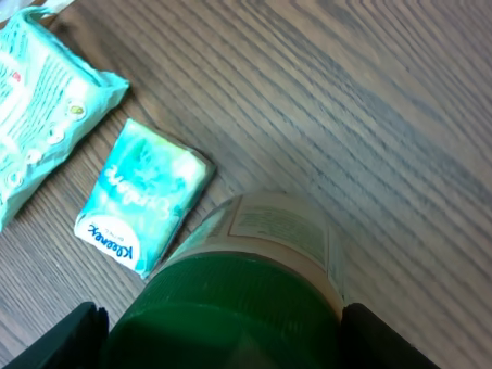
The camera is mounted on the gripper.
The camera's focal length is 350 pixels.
If only the left half of the picture were blacked out, would the teal box seen at (155,174) be mostly blacked out too?
Options: no | yes
yes
Which vertical line of a 3x3 composition grid lies closer to the teal box seen at (155,174): left or right?
Options: right | left
left
